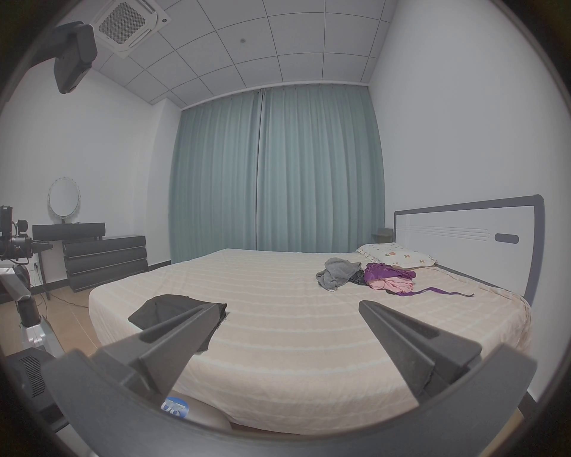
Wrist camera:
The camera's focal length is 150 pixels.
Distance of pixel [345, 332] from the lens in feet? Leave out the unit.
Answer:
1.3
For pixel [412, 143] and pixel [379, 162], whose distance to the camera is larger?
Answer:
pixel [379, 162]
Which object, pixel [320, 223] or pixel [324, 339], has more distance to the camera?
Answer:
pixel [320, 223]
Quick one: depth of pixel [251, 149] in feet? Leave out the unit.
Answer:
6.6
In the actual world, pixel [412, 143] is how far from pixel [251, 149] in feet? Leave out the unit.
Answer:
6.4
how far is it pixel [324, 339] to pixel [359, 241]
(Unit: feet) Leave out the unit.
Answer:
5.7
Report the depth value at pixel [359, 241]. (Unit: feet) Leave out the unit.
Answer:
6.2
